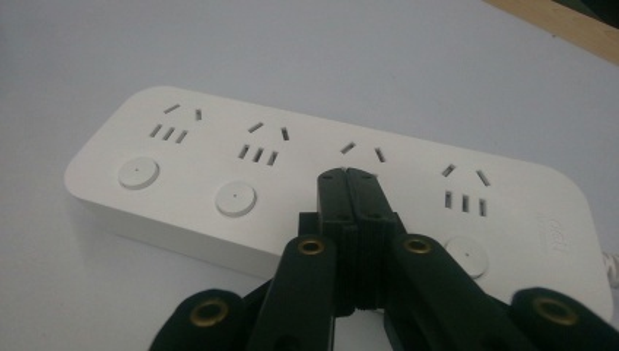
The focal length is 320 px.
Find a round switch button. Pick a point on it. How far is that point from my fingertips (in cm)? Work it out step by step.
Where the fingertips would meet: pixel (334, 193), depth ≈ 11.2 cm
Round switch button: pixel (137, 173), depth ≈ 12.5 cm
Forward = object depth - fingertip depth = 12.5 - 11.2 = 1.3 cm
Right of the fingertips ≈ -7.6 cm
Down from the fingertips ≈ -0.7 cm
Distance = √(forward² + right² + down²) = √(1.3² + (-7.6)² + (-0.7)²) = 7.7 cm
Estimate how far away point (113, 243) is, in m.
0.144
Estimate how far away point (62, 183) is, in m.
0.162
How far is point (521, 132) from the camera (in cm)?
18.3
